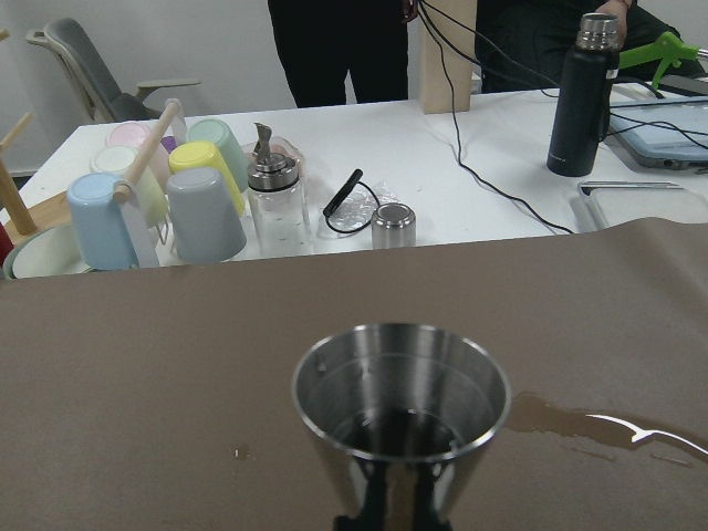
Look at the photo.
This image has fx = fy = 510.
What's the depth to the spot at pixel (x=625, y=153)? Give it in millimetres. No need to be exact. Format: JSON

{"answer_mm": 857}

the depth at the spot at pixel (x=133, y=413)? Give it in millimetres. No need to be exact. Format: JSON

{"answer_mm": 360}

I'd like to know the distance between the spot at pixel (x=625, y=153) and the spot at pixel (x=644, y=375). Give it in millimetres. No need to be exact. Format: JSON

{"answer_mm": 615}

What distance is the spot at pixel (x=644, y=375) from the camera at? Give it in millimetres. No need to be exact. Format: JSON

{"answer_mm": 362}

